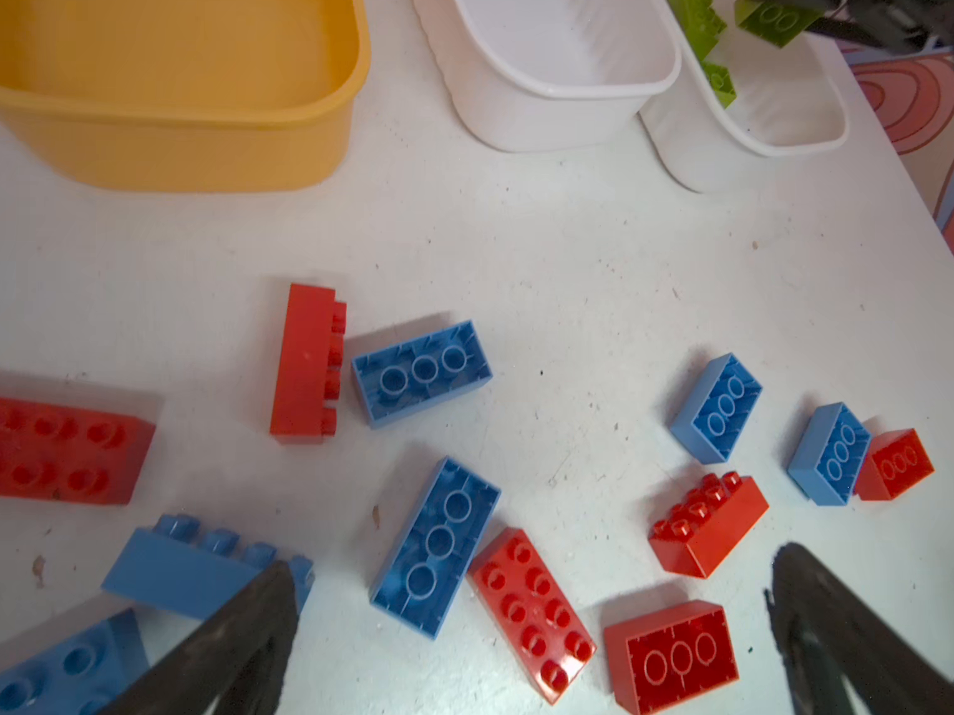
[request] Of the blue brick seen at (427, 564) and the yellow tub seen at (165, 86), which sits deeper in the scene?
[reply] the yellow tub
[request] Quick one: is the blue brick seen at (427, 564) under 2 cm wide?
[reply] no
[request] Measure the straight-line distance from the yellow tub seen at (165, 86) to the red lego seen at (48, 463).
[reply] 18.7 cm
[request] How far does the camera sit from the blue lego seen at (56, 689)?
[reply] 13.7 cm
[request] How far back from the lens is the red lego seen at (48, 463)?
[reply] 15.5 cm
